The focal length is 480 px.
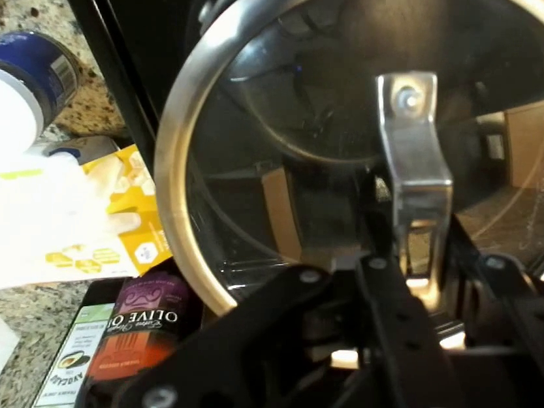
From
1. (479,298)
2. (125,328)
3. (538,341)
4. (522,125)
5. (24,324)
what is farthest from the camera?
(24,324)

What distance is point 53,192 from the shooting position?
0.42 meters

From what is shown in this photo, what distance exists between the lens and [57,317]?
60.4cm

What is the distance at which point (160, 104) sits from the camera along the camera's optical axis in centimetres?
37.1

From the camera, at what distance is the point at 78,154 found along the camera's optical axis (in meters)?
0.41

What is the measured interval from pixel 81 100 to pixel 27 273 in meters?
0.18

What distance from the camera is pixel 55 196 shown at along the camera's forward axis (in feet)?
1.38

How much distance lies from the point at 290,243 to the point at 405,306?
115 millimetres

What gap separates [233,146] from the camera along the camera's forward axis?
19.2 centimetres

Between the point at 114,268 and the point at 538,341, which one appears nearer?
the point at 538,341

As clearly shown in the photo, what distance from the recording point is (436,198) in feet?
0.45

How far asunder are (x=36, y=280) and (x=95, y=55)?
0.25 meters

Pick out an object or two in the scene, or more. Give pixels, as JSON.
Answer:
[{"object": "glass lid", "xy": [324, 120]}]

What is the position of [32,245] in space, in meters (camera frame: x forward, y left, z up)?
(0.456, 0.212, -0.037)

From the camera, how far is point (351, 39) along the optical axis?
0.551 ft

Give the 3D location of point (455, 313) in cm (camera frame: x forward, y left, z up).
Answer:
(14.5, -5.8, -3.5)

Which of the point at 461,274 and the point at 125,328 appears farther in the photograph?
the point at 125,328

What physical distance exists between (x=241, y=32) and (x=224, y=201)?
7.0 cm
